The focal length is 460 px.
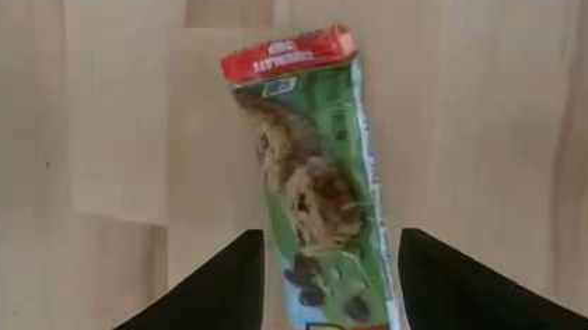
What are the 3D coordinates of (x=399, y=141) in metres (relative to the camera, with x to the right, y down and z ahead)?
(0.032, -0.007, 0.137)

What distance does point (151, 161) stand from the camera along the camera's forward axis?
0.542 ft

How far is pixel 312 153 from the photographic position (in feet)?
0.430

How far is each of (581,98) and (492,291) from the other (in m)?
0.077

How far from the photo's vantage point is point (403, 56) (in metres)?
0.133

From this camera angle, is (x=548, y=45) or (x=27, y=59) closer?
(x=548, y=45)

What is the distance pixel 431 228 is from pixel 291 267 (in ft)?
0.144

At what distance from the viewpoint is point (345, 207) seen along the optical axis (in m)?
0.129

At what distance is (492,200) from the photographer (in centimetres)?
13.1

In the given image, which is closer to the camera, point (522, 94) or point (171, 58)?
point (522, 94)

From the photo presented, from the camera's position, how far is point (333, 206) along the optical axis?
0.130m

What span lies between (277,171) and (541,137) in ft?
0.244

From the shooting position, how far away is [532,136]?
12.5 cm

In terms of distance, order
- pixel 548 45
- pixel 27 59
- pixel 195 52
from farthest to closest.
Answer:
pixel 27 59
pixel 195 52
pixel 548 45

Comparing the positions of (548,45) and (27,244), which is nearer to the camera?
(548,45)

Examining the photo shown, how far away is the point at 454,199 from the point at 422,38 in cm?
4.8

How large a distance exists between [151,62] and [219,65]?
27 millimetres

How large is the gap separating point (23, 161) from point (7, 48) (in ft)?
0.151

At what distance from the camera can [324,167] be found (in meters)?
0.130

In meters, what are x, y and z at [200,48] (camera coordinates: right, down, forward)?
(-0.032, -0.040, 0.153)

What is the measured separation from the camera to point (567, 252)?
12.7 centimetres

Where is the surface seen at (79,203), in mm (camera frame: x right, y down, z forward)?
(-86, 15, 178)

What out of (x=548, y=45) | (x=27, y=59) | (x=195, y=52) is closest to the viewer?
(x=548, y=45)
